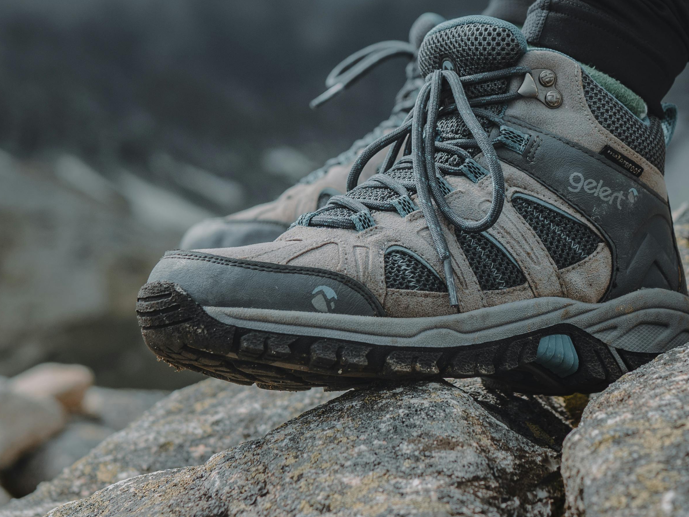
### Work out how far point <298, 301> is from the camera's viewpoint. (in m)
About 0.516 metres

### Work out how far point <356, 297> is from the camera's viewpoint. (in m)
About 0.523 metres

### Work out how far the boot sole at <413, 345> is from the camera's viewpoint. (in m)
About 0.530 metres

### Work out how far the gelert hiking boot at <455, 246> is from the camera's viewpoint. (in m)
About 0.546 metres

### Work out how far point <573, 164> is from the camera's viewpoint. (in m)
About 0.576 metres

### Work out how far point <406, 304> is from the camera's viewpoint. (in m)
About 0.531 metres

